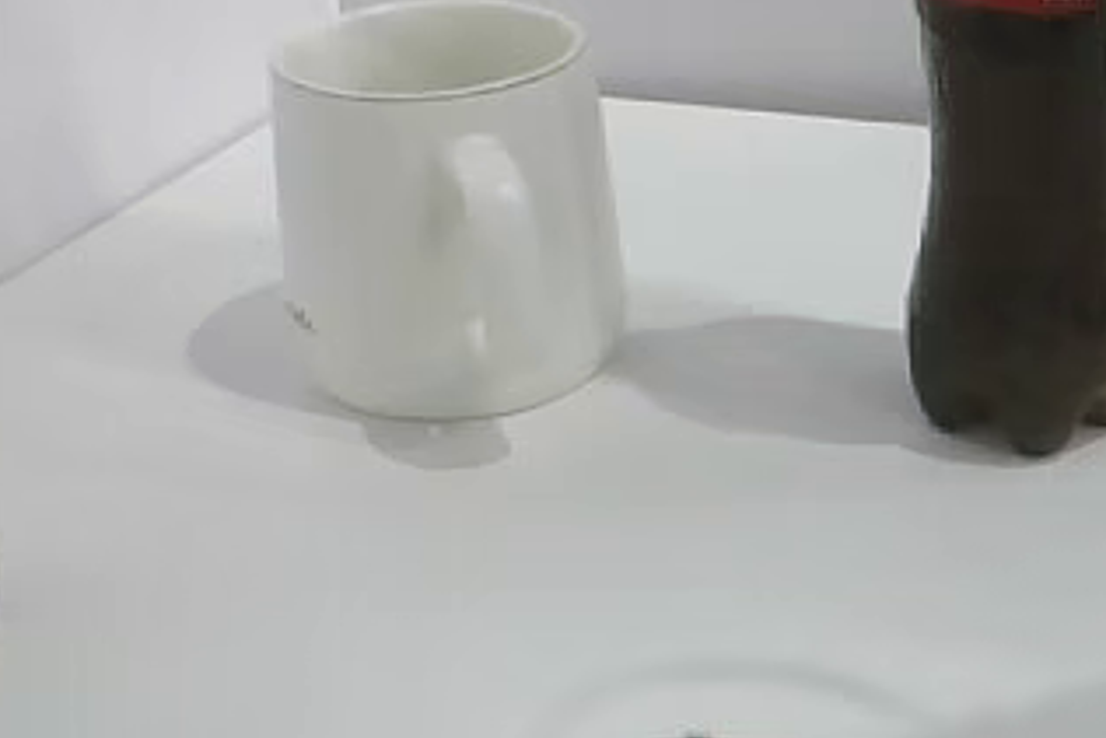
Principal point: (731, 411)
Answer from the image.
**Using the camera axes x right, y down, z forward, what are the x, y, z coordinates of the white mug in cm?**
(-7.0, -6.5, 41.0)

